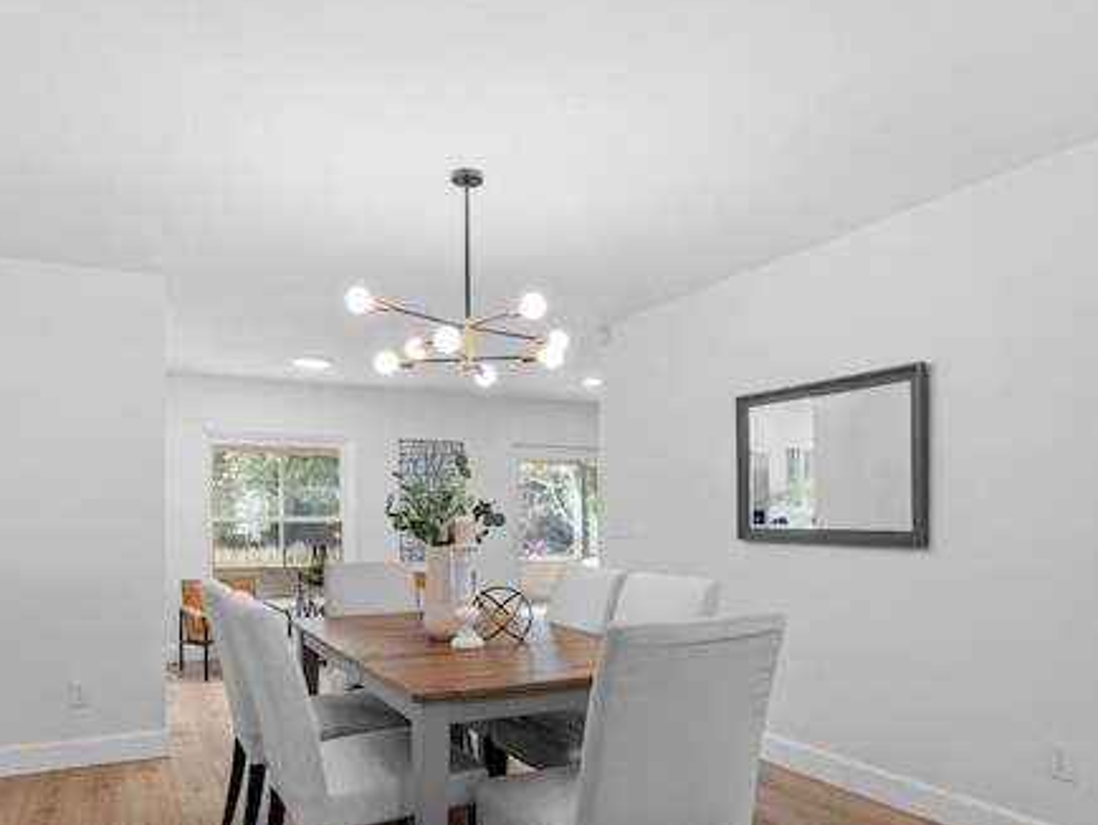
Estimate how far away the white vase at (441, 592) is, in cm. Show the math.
Edges: (439, 545), (438, 639)
Real span ≈ 32.7 cm
Apparent span = sqrt((439 - 438)^2 + (639 - 545)^2) = 94 px
Focal length ≈ 860 px
Distance from the camera = focal length * real span / apparent span = 860 * 32.7 / 94 = 299.2 cm
